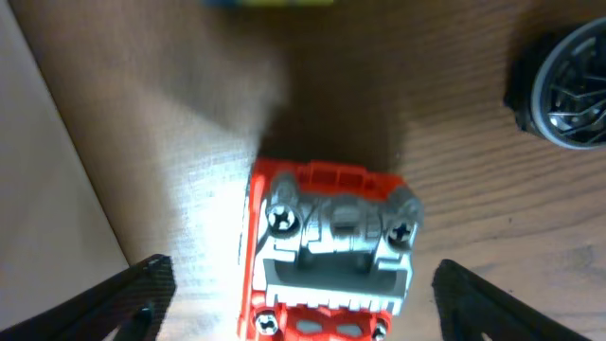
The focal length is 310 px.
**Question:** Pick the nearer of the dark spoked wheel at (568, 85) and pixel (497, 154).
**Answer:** the dark spoked wheel at (568, 85)

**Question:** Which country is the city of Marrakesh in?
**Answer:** Marrakesh is in Morocco.

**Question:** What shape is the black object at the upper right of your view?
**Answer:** Round, like a wheel.

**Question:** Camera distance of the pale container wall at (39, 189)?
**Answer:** about 4.7 inches

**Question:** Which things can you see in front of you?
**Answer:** I can see a red and grey piece with screws, a round black wheel-like object, part of a blue and yellow item, a pale flat surface at the left and my two dark gripper tips, all over a brown wood-look surface.

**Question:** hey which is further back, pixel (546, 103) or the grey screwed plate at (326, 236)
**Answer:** pixel (546, 103)

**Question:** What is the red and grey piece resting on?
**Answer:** A brown wood-look surface.

